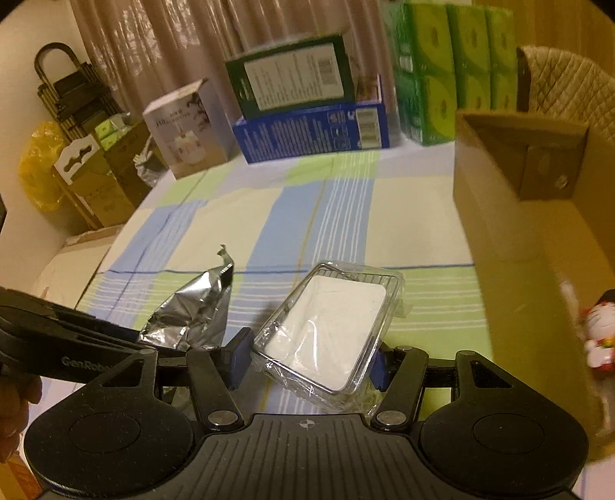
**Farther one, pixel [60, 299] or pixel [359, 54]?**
Pixel [359, 54].

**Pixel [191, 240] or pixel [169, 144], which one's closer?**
Pixel [191, 240].

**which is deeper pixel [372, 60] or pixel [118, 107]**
Pixel [118, 107].

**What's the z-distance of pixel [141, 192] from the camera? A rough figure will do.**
Roughly 1113 millimeters.

